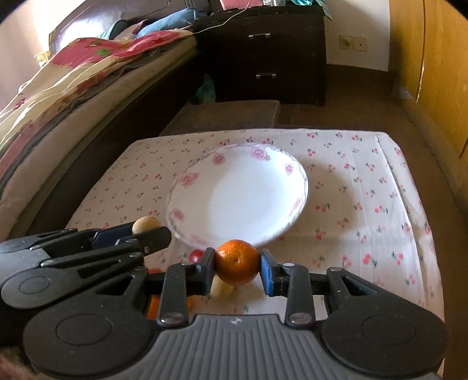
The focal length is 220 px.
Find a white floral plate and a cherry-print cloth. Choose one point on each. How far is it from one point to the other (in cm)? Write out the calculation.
White floral plate: pixel (246, 191), depth ≈ 30.1 cm
Cherry-print cloth: pixel (363, 221), depth ≈ 23.6 cm
Gap in the image plane ≈ 14.8 cm
Depth gap = 30.1 - 23.6 = 6.5 cm
Distance = √(gap in the image plane² + depth gap²) = √(14.8² + 6.5²) = 16.2 cm
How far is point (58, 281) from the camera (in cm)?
7.4
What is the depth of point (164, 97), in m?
0.66
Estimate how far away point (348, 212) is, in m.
0.25
